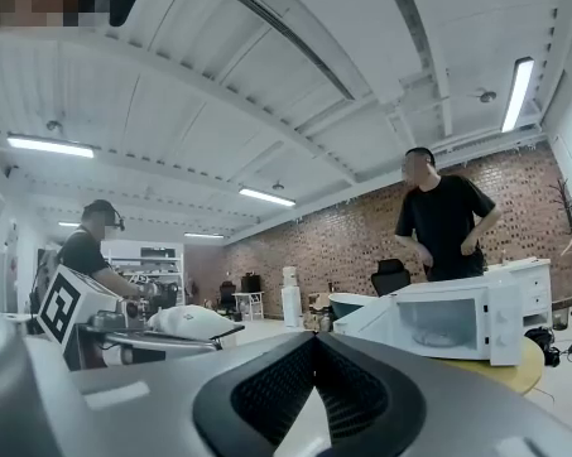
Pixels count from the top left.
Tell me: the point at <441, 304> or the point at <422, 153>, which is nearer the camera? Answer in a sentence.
Out of the point at <441, 304> and the point at <422, 153>, closest to the camera is the point at <441, 304>.
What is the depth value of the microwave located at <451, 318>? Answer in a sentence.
In this image, the depth of the microwave located at <451, 318> is roughly 0.54 m.
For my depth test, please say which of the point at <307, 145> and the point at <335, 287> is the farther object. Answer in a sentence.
Of the point at <307, 145> and the point at <335, 287>, the one sitting further away is the point at <335, 287>.
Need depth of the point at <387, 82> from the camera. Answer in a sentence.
The point at <387, 82> lies at roughly 1.30 m from the camera.
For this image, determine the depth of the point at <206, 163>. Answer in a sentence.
The point at <206, 163> appears at a camera distance of 3.00 m.
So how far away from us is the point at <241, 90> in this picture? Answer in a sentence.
The point at <241, 90> lies at roughly 1.78 m from the camera.
